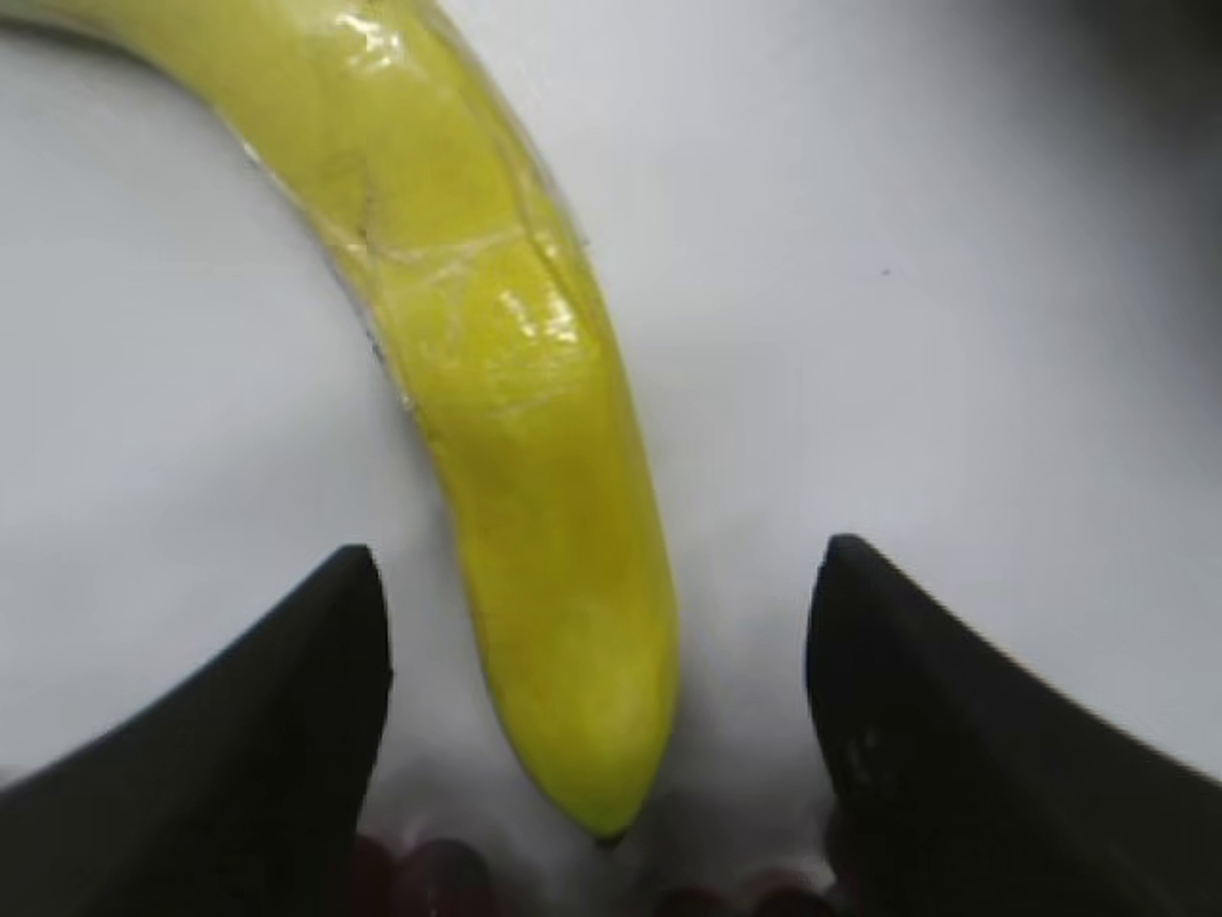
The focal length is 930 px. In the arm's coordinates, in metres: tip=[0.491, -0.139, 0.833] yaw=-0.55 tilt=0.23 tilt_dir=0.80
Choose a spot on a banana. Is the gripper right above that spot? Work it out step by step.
Banana: pixel (363, 100)
Spot straight below the gripper: (597, 573)
Gap right in the image ≈ -0.031 m
Gap up in the image ≈ 0.066 m
Image right, in the arm's axes = (cos(yaw), sin(yaw)) = (cos(-0.55), sin(-0.55)) = (0.853, -0.523)
Image up, in the arm's axes = (-sin(yaw), cos(yaw)) = (0.523, 0.853)
Move = gap right × image right + gap up × image up = -0.031 × (0.853, -0.523) + 0.066 × (0.523, 0.853) = (0.008, 0.073) m
Goal = tip + move = (0.491, -0.139) + (0.008, 0.073) = (0.499, -0.066) m
Length of the move = √(0.008² + 0.073²) = 0.073 m
Lined up (within 0.02 m)? 0.073 ≥ 0.02, so no
